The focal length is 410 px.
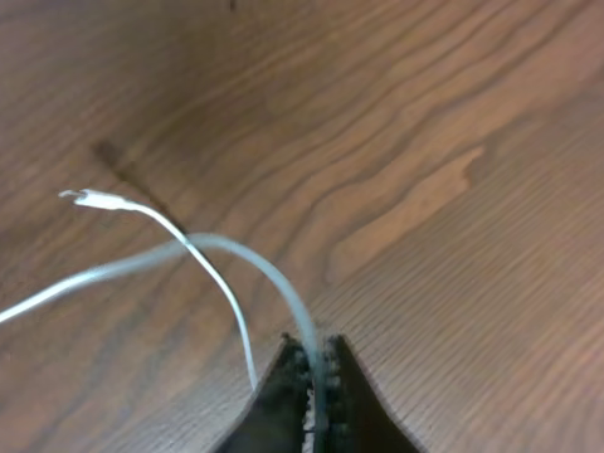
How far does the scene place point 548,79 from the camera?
0.255 m

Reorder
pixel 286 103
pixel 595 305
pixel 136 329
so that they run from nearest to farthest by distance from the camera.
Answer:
pixel 136 329 < pixel 286 103 < pixel 595 305

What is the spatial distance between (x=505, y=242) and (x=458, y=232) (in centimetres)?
3.1

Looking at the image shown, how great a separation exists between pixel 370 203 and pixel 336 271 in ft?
0.140

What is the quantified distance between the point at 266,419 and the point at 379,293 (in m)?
0.169

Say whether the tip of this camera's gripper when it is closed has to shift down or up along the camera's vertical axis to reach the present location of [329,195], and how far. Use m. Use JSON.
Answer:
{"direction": "up", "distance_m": 0.051}

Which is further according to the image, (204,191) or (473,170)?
(473,170)

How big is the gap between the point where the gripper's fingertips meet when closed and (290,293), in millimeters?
123

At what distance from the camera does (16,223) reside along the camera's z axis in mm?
198

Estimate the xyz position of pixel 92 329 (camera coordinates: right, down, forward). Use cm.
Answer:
(-10.3, 5.0, 20.1)

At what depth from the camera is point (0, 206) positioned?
198 mm

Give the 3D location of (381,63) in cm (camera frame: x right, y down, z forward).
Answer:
(4.7, -9.5, 23.6)

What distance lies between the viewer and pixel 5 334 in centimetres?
19.4

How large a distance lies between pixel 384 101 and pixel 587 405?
221 mm

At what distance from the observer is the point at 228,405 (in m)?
0.209

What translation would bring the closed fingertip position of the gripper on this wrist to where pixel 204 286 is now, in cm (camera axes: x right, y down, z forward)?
(-5.1, -0.4, 11.6)

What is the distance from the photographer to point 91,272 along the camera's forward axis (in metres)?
0.202

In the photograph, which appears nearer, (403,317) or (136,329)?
(136,329)

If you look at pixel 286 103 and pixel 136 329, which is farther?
pixel 286 103

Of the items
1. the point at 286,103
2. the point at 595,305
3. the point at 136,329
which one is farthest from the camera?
the point at 595,305

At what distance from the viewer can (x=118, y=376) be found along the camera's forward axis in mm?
201

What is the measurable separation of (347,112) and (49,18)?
0.162 m

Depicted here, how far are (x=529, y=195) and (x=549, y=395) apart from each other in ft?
0.395

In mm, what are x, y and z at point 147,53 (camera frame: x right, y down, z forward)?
(-81, -91, 214)

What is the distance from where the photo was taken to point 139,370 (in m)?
0.203

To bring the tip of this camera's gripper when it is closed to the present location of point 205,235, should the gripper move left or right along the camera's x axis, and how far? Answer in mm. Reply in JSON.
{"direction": "left", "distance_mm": 51}

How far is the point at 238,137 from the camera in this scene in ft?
0.718
